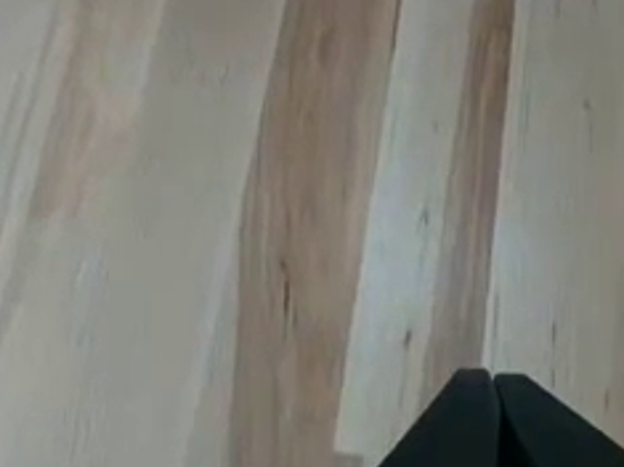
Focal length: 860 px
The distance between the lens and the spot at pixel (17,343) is 28.6 cm.
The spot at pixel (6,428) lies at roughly 27.5 cm from the camera.
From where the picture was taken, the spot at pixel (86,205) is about 30.5 cm away.
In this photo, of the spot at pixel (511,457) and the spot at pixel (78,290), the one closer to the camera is the spot at pixel (511,457).
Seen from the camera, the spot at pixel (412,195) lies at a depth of 30.4 cm.
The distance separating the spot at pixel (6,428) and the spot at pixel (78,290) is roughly 4.9 cm.
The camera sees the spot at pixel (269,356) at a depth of 28.2 cm.
